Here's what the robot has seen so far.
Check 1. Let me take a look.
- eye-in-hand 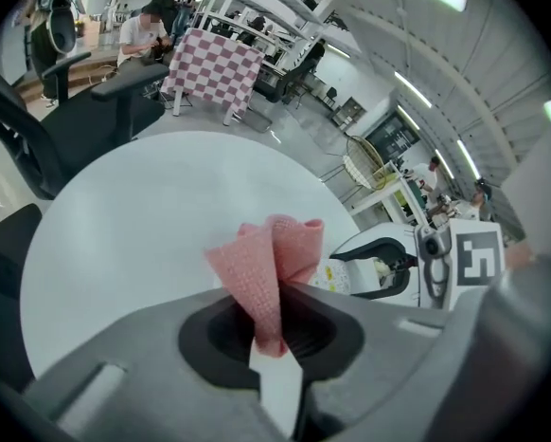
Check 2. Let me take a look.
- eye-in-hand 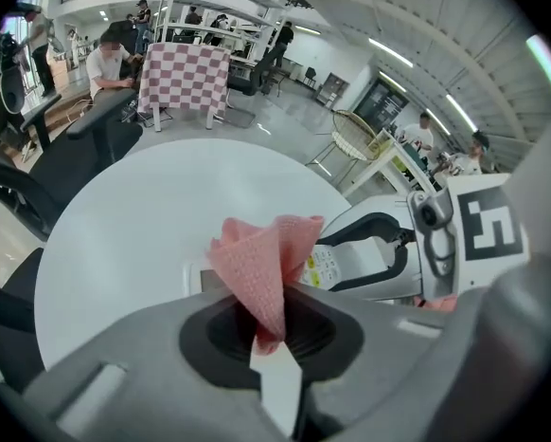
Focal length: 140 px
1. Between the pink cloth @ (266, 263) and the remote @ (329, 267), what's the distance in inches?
4.0 inches
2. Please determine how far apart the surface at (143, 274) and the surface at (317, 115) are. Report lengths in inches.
169.1 inches
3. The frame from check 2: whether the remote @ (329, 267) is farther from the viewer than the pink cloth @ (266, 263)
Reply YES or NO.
YES
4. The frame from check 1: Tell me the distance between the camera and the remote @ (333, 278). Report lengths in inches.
5.9 inches
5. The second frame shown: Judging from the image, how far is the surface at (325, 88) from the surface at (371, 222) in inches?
224.1 inches
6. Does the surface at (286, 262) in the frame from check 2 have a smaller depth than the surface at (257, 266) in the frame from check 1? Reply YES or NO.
NO
